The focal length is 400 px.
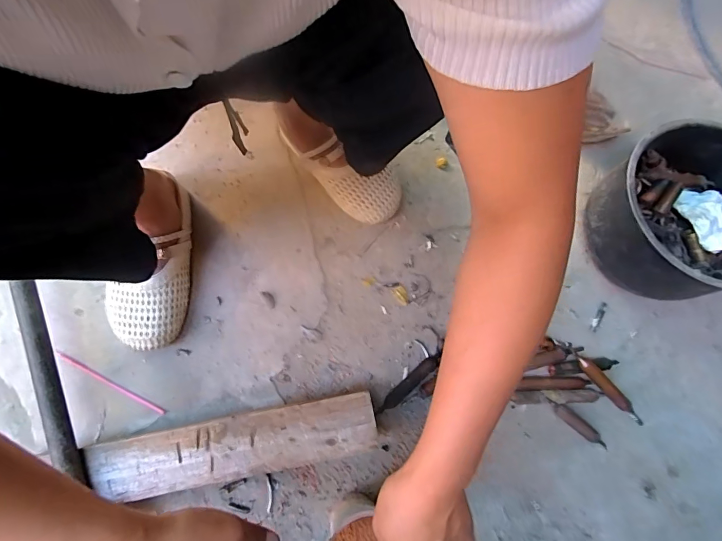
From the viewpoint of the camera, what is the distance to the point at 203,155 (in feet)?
2.062

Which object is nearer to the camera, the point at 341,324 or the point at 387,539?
the point at 387,539

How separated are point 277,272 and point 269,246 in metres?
0.044

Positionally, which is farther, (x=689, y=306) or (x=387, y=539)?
(x=689, y=306)

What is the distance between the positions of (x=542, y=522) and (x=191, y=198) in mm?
676

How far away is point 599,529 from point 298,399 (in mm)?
438

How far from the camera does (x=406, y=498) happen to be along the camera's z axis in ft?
1.038

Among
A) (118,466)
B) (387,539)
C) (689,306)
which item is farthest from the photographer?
(689,306)

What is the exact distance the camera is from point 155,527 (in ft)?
0.943

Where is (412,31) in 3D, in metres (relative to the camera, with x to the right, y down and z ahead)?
(0.027, -0.126, 0.213)

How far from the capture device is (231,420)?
49.3 centimetres

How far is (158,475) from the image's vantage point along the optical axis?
478 millimetres

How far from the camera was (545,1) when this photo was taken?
18.1 cm

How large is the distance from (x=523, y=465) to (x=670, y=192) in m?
0.430

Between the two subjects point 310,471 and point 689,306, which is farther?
point 689,306

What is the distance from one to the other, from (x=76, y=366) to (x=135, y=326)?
4.31 inches

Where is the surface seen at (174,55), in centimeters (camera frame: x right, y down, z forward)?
(-10.7, -12.3, 23.1)

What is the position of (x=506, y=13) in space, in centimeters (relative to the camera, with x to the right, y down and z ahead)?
(6.6, -11.6, 18.2)

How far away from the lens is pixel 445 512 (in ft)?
1.013

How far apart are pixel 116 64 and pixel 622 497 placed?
2.367ft

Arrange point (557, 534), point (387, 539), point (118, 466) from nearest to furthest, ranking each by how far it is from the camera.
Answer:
1. point (387, 539)
2. point (118, 466)
3. point (557, 534)

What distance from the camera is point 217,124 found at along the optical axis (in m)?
0.640

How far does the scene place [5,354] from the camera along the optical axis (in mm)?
560
